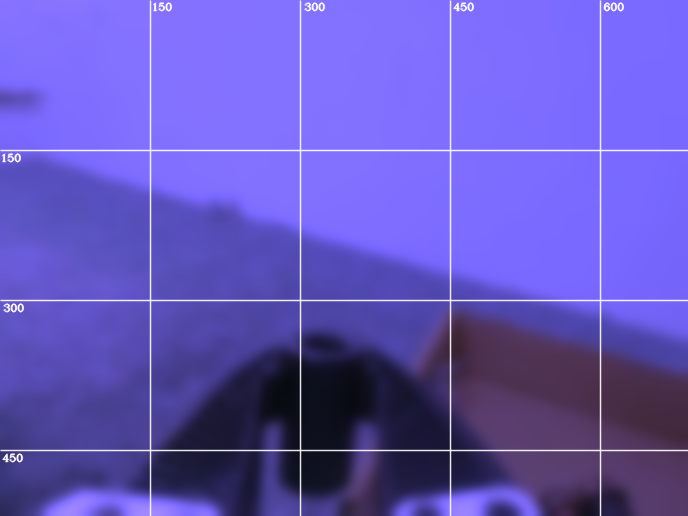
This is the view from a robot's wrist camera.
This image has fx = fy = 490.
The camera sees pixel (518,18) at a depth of 37.1 cm.
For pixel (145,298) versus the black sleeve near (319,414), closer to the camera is the black sleeve near (319,414).
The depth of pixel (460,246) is 45.2 cm.
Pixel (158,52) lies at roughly 52.3 cm from the camera.
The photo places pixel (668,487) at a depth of 25.3 cm.
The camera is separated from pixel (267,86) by 48.1 cm.
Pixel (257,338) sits 33.5 cm from the camera.
